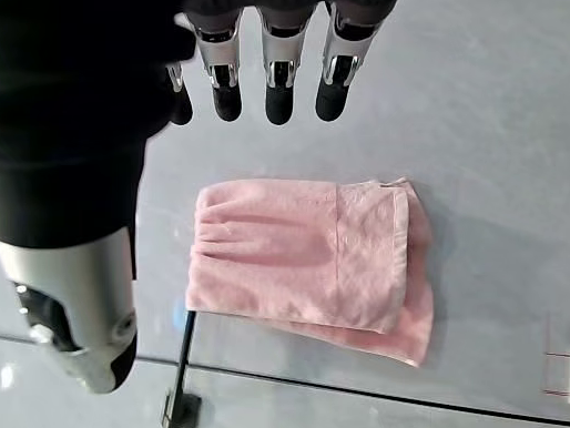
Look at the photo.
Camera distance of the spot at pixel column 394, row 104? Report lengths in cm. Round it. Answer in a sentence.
The spot at pixel column 394, row 104 appears at a camera distance of 60 cm.
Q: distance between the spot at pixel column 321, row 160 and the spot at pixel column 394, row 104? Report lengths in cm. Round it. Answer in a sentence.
A straight line from the spot at pixel column 321, row 160 to the spot at pixel column 394, row 104 would be 15 cm long.
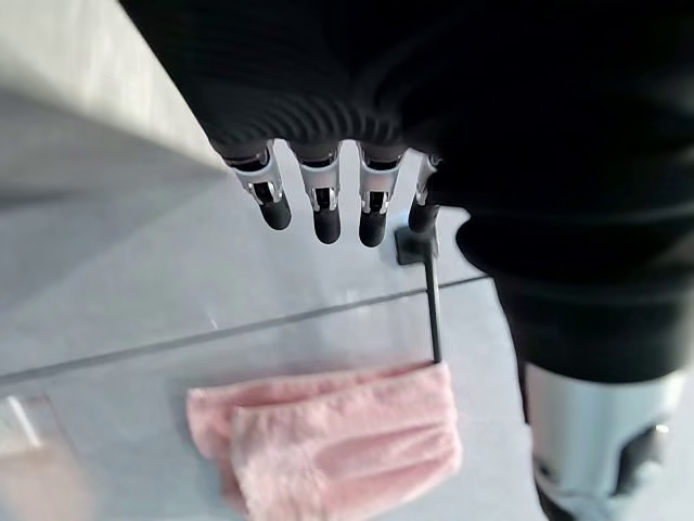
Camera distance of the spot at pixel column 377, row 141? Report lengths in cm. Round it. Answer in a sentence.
The spot at pixel column 377, row 141 appears at a camera distance of 8 cm.
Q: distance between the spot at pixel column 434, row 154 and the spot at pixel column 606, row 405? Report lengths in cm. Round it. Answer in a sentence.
A straight line from the spot at pixel column 434, row 154 to the spot at pixel column 606, row 405 would be 6 cm long.
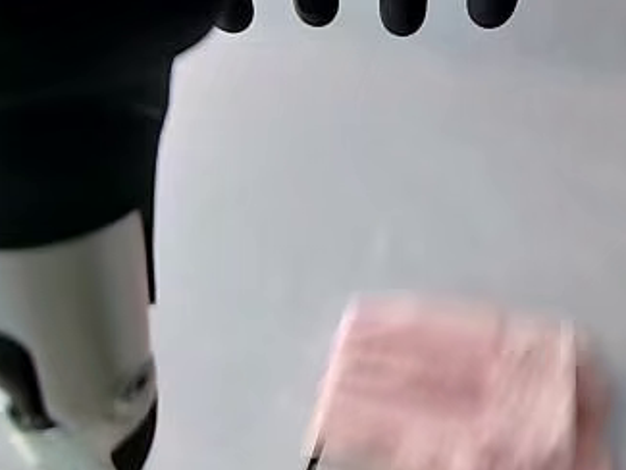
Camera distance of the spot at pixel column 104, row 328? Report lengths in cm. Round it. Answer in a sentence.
The spot at pixel column 104, row 328 appears at a camera distance of 7 cm.
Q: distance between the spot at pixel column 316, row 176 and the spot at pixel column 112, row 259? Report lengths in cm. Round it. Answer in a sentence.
A straight line from the spot at pixel column 316, row 176 to the spot at pixel column 112, row 259 would be 102 cm long.
